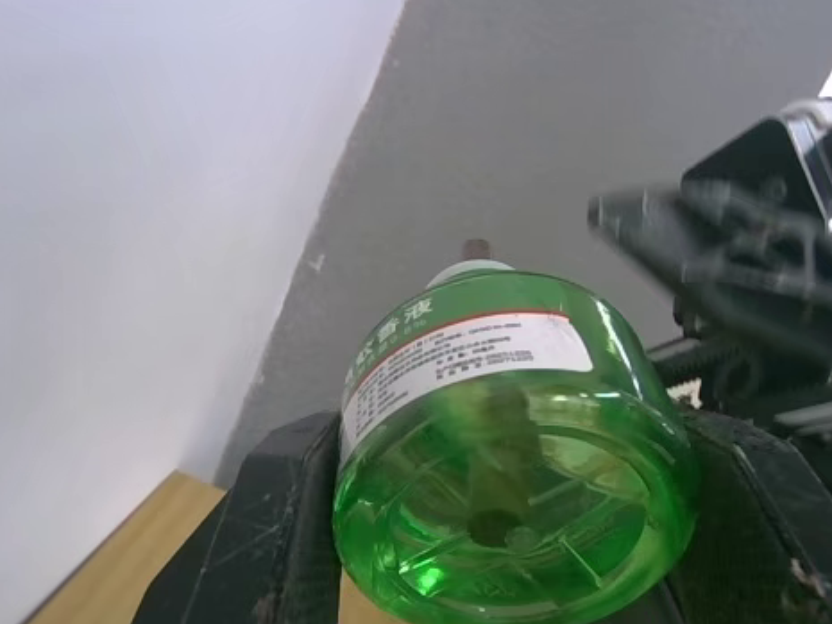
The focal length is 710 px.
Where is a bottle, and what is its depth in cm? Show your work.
Location: (517, 480)
Endpoints: (343, 438), (692, 466)
Size in pixels = sqrt((692 - 343)^2 + (466 - 438)^2) = 350 px
True size: about 4.0 cm
Distance = focal length * true size / size in pixels = 710 * 4.0 / 350 = 8.1 cm
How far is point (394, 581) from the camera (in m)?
0.086
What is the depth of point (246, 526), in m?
0.069
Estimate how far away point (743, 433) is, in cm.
8.1
